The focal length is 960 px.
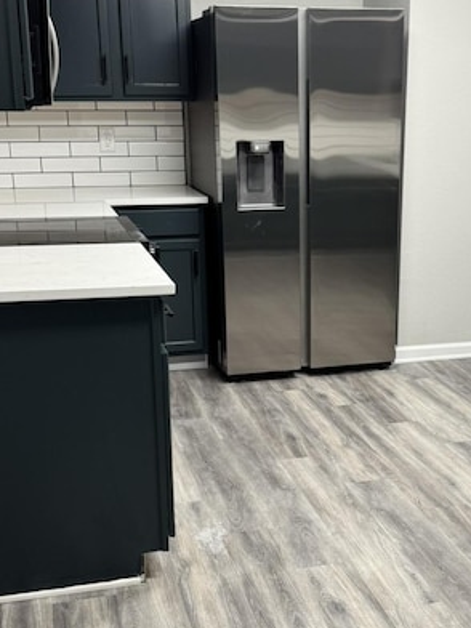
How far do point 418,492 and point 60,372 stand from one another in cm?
142

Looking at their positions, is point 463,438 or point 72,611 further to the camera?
point 463,438

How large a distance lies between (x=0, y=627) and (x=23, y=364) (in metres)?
0.70

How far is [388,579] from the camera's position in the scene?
274 cm

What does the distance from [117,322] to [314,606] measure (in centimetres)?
95

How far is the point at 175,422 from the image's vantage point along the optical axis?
415cm

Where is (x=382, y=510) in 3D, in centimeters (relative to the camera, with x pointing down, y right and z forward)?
(67, 50, 321)

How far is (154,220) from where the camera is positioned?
184 inches

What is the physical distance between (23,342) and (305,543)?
1087mm

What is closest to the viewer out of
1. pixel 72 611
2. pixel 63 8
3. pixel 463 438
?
pixel 72 611

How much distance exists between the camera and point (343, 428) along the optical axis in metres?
4.03

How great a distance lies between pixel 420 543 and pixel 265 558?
50 centimetres

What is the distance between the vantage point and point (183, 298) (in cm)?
479

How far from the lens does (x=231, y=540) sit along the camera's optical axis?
9.88ft

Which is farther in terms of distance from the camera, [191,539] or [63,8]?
[63,8]

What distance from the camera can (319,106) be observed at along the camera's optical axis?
4.51 m

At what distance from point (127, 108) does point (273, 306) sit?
1.30 meters

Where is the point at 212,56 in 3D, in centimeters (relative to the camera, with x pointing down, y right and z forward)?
(-113, -10, 441)

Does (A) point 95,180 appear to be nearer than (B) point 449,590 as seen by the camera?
No

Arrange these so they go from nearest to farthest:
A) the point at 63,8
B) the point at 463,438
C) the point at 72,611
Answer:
the point at 72,611
the point at 463,438
the point at 63,8

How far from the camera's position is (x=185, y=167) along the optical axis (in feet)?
17.0

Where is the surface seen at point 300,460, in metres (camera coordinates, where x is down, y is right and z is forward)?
(0.57, 0.25, 3.67)

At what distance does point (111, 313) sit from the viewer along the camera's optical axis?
103 inches
